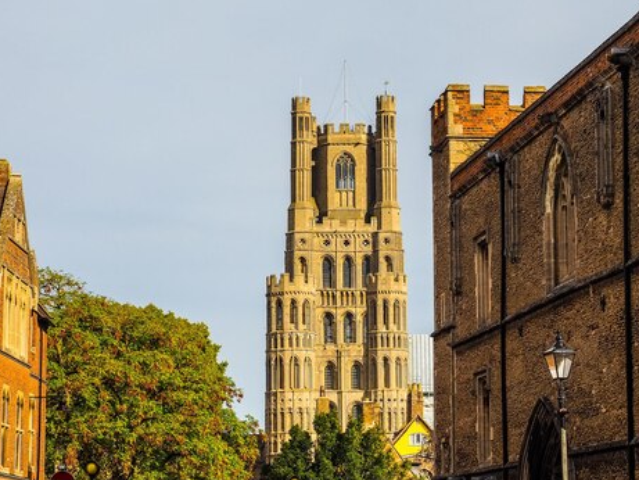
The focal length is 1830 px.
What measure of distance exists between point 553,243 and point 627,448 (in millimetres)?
7373

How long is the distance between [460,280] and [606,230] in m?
13.5

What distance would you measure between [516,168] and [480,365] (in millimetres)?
6167

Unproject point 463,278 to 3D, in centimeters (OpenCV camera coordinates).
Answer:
(384, 101, 4879)

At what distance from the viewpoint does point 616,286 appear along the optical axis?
3492cm

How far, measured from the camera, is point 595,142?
120 ft

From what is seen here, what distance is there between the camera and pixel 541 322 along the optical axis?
133 ft

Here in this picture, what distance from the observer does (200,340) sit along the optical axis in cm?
7841

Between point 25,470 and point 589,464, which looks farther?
point 25,470

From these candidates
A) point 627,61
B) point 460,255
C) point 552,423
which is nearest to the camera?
point 627,61

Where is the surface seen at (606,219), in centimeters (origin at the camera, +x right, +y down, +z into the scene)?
(560, -39, 3570)

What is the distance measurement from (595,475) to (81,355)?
118 feet

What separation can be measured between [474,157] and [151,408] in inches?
1005

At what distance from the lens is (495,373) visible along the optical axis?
4510 cm

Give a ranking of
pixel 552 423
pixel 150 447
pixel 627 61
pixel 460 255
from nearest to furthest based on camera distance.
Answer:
pixel 627 61, pixel 552 423, pixel 460 255, pixel 150 447

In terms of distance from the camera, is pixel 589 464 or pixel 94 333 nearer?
pixel 589 464

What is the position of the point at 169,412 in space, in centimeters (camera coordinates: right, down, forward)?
(-572, 659, 7018)

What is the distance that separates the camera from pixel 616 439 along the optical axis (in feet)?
114

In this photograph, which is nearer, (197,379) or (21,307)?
(21,307)

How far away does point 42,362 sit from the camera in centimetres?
5596

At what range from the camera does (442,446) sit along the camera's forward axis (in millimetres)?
51408

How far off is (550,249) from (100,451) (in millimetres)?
32122

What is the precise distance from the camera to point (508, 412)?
43823 millimetres
